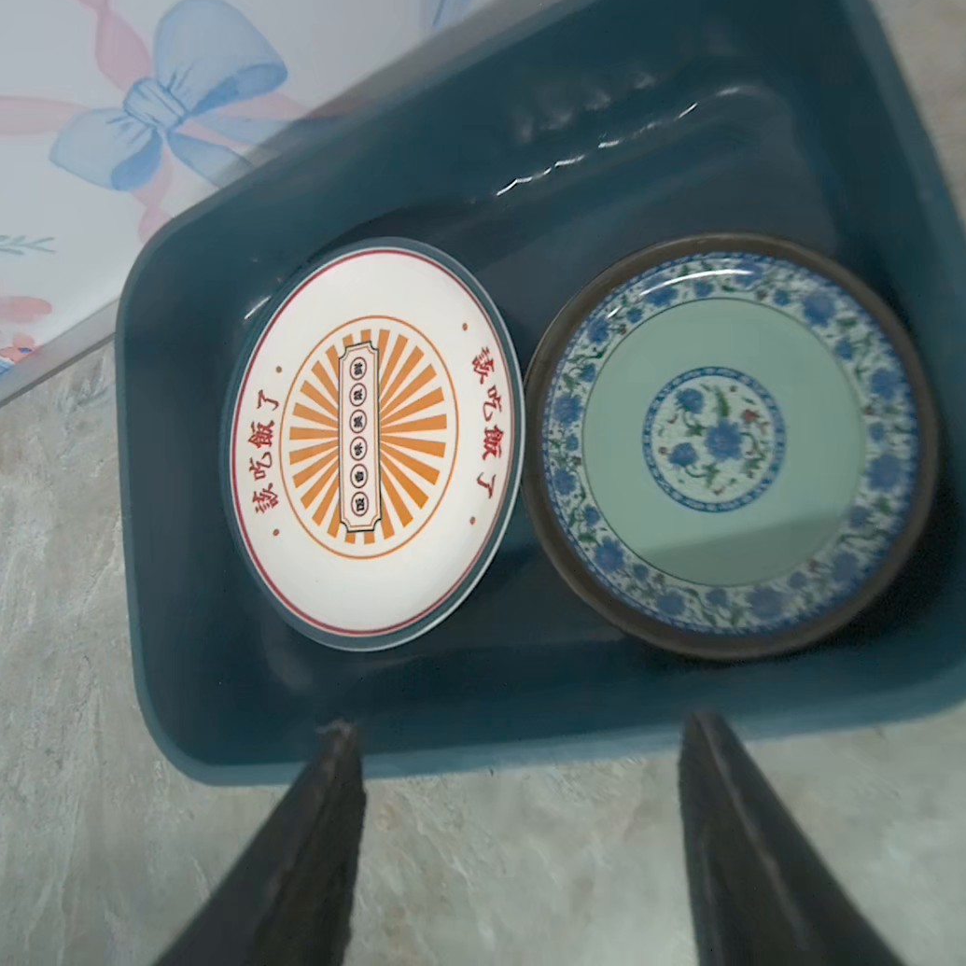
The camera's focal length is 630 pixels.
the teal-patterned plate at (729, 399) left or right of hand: Right.
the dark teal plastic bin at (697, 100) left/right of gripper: Right.
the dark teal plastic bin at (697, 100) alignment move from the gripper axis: 88 millimeters to the right, 76 millimeters up.
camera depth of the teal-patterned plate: 249 millimeters.
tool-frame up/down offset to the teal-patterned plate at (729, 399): 22 millimeters down.
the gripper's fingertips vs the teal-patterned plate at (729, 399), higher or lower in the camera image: Lower.
